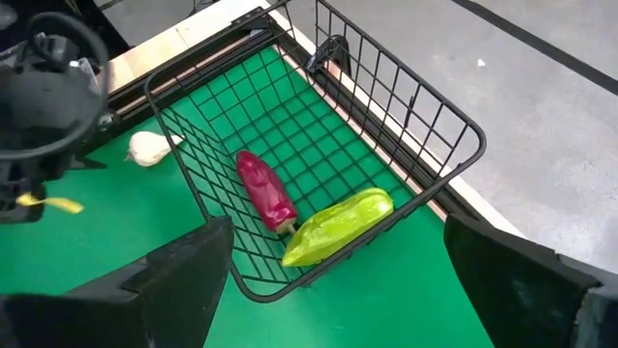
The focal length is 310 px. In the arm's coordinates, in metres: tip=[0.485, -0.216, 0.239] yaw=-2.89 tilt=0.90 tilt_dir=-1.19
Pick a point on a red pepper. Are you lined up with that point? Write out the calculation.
Red pepper: at (263, 183)
Where the gripper would land if it went straight down: (364, 313)
Error right in the picture ≈ -0.106 m
Error up in the picture ≈ 0.138 m
Picture right, in the arm's axes = (cos(yaw), sin(yaw)) = (cos(-2.89), sin(-2.89)) = (-0.969, -0.249)
Picture up, in the arm's axes = (-sin(yaw), cos(yaw)) = (0.249, -0.969)
Move = error right * picture right + error up * picture up = -0.106 * (-0.969, -0.249) + 0.138 * (0.249, -0.969) = (0.137, -0.107) m
New position = tip + move = (0.485, -0.216) + (0.137, -0.107) = (0.622, -0.323) m
Distance to move = sqrt(0.137^2 + (-0.107)^2) = 0.174 m
Lined up (within 0.02 m)? 0.174 >= 0.02, so no
